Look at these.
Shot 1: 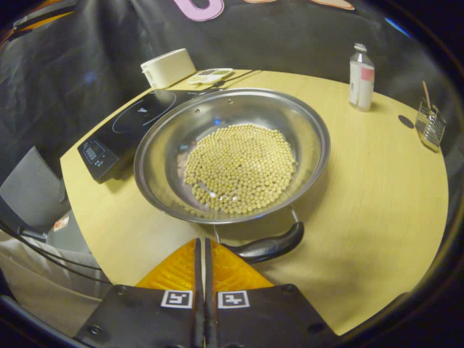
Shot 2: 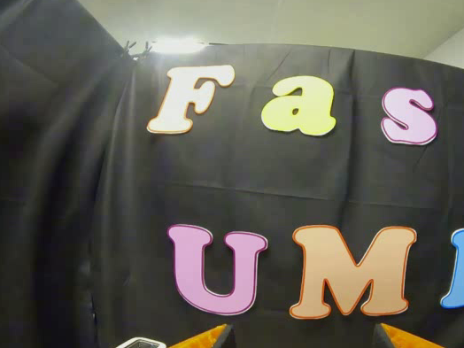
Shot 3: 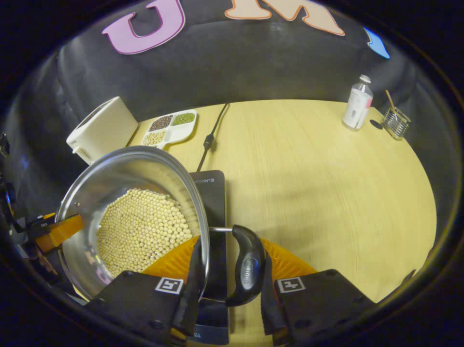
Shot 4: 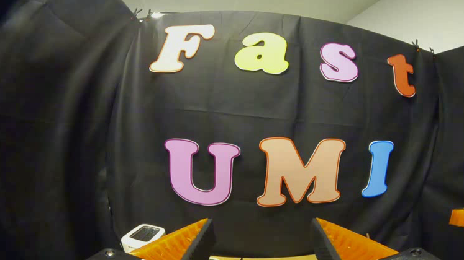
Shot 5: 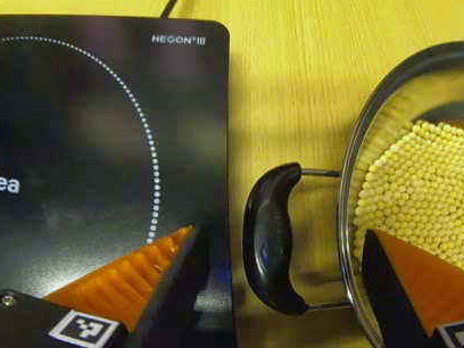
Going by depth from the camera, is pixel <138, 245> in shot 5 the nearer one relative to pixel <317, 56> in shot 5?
Yes.
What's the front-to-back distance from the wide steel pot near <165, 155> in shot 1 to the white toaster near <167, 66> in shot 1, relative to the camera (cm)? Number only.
29.3
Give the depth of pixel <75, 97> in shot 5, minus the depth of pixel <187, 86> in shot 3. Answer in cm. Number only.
-19.5
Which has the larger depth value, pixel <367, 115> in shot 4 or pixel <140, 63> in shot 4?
pixel <140, 63> in shot 4
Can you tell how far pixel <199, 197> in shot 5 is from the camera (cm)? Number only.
18.1
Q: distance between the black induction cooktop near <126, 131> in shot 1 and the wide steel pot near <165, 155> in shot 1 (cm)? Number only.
15.5
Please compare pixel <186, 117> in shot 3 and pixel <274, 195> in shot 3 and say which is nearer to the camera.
pixel <274, 195> in shot 3
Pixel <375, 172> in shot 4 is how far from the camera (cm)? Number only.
62.6
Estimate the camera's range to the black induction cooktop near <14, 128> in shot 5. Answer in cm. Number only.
17.8
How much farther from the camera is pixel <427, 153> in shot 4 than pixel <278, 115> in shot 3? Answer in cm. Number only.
17.4
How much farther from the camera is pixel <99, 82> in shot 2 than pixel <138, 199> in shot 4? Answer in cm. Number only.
18.3
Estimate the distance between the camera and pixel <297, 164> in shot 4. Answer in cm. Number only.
67.4
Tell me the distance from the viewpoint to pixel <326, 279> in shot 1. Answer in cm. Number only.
14.9
